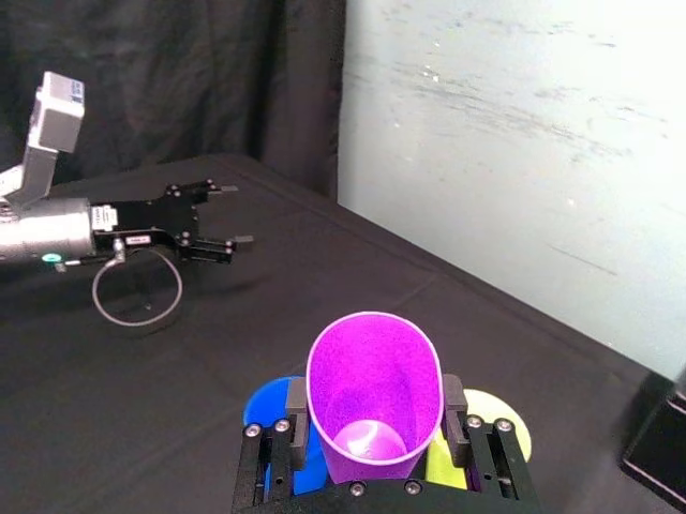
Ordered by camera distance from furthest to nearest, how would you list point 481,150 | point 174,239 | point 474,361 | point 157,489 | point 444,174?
point 444,174 > point 481,150 > point 474,361 > point 174,239 > point 157,489

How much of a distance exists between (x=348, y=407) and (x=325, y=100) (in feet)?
2.679

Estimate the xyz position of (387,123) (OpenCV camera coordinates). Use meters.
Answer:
(0.091, -0.316, 0.948)

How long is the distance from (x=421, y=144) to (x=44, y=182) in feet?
2.344

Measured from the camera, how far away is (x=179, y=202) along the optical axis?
44.2 cm

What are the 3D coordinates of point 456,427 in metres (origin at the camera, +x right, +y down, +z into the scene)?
(0.040, 0.061, 0.156)

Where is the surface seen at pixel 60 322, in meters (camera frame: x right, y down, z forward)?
(-0.307, 0.063, 0.448)

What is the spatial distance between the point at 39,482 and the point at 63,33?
2.199ft

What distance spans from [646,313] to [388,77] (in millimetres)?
661

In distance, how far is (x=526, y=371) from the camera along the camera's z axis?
43.4cm

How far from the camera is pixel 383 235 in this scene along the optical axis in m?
0.654

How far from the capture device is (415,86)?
0.860 meters

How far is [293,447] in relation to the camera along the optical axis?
15.0 centimetres

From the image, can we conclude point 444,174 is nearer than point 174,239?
No

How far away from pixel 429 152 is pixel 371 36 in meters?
0.280

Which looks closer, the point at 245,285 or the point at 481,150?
the point at 245,285

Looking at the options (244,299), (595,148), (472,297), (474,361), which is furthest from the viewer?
(595,148)

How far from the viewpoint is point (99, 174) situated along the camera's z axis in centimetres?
78.0

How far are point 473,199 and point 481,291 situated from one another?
351mm

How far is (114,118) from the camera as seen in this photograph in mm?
752

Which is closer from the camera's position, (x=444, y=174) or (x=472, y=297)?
(x=472, y=297)

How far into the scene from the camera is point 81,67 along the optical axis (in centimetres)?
69.2

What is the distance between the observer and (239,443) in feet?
1.131
